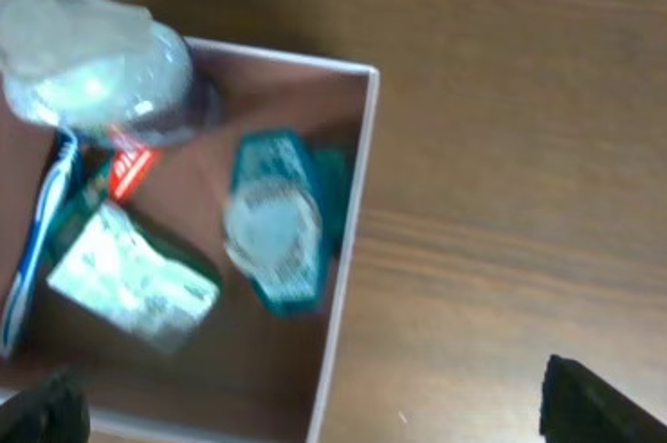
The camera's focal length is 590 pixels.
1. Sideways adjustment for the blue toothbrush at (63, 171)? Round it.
5 inches left
